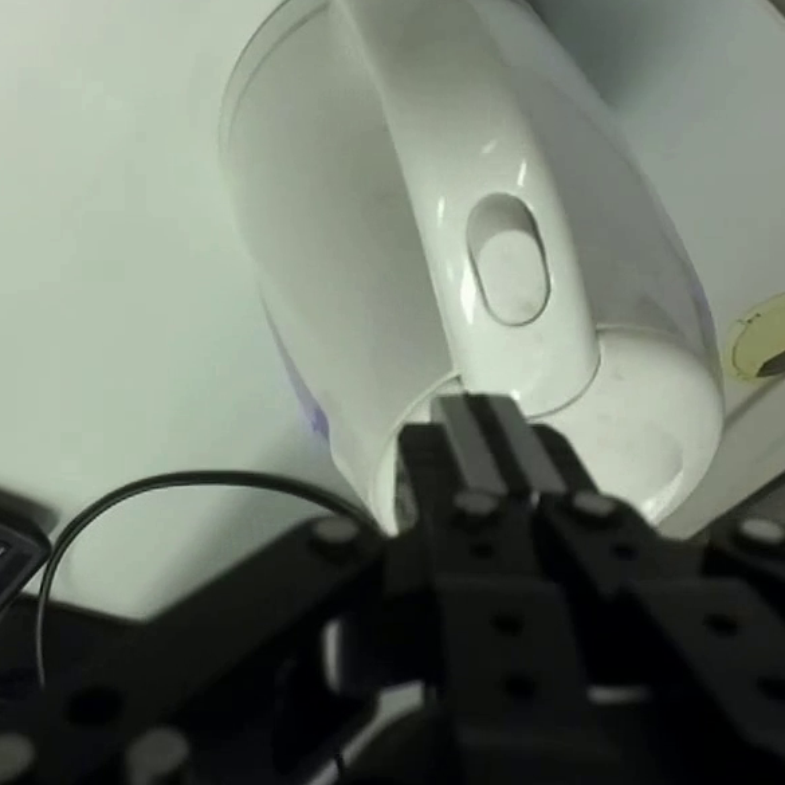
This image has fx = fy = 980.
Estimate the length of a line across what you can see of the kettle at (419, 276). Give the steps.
Real size ≈ 12.7 cm
Opposite edges: (275, 334), (648, 185)
Size in the image = √((648 - 275)² + (334 - 185)²) = 402 px
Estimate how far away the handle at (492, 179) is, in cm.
22.9
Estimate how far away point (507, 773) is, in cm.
7.5
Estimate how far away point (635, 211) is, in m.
0.287
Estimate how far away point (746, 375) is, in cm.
61.1
